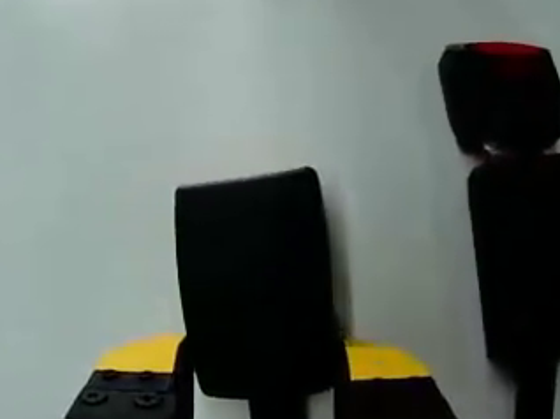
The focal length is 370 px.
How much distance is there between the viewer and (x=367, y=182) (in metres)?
0.145

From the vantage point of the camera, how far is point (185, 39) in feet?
0.577

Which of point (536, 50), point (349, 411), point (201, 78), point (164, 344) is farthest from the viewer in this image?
point (201, 78)

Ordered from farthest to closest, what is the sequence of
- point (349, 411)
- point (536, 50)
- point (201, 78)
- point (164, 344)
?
1. point (201, 78)
2. point (536, 50)
3. point (164, 344)
4. point (349, 411)

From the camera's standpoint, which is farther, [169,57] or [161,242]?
[169,57]

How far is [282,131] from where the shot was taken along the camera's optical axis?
0.155 meters

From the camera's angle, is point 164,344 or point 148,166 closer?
point 164,344

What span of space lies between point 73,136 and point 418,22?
0.615ft

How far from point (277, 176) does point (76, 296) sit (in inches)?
4.24

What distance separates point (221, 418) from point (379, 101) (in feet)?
0.478

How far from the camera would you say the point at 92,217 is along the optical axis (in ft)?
0.511

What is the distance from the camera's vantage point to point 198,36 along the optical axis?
6.90 inches

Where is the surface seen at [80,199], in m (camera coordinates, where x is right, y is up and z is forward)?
(-0.094, 0.002, 0.159)

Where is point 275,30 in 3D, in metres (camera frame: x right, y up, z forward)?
(-0.002, 0.088, 0.170)

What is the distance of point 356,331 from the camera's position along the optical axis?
0.131 m

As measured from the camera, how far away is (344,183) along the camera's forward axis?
0.146 meters

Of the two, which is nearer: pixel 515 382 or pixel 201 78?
pixel 515 382

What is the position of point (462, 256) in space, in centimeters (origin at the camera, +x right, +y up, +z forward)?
(7.0, -2.0, 13.2)

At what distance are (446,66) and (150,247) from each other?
0.145m

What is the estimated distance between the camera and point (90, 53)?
0.184 meters

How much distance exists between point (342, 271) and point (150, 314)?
78 millimetres

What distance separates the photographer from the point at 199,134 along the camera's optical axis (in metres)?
0.160

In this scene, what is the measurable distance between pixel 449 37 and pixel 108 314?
0.204m
